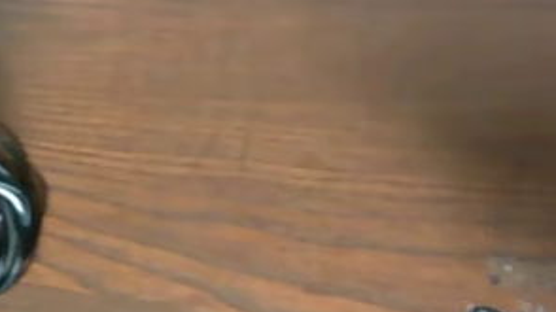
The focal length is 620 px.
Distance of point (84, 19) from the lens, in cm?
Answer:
It's roughly 41.9 centimetres from the lens.
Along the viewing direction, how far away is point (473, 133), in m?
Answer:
I'd say 0.347 metres.
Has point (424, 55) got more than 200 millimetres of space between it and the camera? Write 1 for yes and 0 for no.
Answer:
1
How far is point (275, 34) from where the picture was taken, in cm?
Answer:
Approximately 38.9 centimetres.
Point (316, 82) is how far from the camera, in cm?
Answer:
37.2 centimetres from the camera.
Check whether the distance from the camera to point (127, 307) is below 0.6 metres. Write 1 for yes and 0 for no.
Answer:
1
